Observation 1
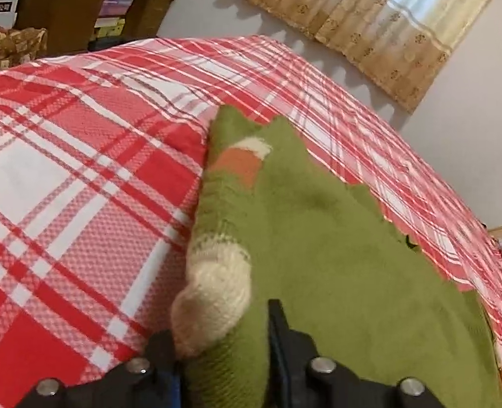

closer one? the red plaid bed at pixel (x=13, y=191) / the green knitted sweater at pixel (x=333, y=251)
The red plaid bed.

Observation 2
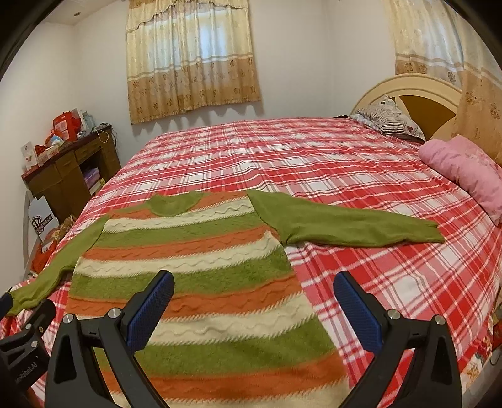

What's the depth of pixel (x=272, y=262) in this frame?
~27.7 cm.

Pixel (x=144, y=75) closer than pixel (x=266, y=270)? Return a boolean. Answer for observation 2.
False

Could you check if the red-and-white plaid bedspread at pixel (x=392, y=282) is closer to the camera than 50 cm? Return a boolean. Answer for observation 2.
True

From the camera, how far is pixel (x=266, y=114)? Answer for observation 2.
~205.3 cm.

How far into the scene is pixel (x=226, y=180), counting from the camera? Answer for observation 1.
~15.0 cm.

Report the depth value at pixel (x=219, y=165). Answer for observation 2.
~61.1 cm.

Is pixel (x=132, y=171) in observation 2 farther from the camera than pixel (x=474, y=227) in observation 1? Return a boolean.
False

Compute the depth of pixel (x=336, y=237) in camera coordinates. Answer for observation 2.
~30.1 cm.

